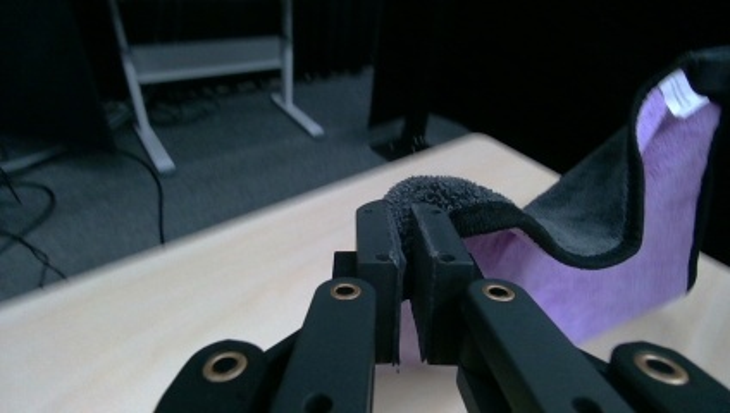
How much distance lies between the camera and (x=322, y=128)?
211.6 cm

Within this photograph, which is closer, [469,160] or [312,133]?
[469,160]

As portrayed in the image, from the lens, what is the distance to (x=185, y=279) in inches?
14.35

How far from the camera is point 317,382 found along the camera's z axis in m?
0.051

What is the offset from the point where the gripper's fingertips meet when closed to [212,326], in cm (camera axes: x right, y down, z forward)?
(-14.5, 9.8, 21.6)

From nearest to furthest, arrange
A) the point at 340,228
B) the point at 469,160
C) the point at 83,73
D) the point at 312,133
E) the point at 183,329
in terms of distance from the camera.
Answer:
the point at 183,329, the point at 340,228, the point at 469,160, the point at 83,73, the point at 312,133

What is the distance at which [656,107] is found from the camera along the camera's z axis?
25.7 cm

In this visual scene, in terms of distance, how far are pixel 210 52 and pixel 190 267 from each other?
5.804 ft

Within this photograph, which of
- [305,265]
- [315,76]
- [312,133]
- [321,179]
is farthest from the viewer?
[315,76]

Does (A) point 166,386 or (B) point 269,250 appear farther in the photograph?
(B) point 269,250

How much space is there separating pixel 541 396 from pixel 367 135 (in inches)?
82.94

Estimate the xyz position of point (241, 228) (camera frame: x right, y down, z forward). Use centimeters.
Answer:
(-14.1, 2.4, 42.8)

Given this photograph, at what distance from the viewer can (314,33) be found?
2431 mm

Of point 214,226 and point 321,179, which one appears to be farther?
point 321,179

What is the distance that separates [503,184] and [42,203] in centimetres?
167.5

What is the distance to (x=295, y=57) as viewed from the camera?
8.028 ft

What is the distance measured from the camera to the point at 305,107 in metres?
2.284

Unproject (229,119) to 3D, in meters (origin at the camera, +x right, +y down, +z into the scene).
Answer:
(-0.750, -0.484, 2.068)

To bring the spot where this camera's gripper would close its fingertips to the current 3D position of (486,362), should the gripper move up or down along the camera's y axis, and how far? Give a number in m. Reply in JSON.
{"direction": "down", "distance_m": 0.021}

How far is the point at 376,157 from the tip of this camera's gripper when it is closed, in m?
1.846

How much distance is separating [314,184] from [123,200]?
0.767 meters

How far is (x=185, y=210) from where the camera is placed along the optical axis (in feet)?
4.814

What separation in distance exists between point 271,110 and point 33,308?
2015 mm

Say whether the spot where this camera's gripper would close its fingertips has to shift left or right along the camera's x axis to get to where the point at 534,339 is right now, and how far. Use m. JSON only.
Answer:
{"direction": "right", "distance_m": 0.017}

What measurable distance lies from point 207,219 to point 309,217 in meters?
1.132

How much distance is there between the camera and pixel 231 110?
2.152 metres

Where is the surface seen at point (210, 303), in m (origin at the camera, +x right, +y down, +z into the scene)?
(-0.143, 0.090, 0.346)
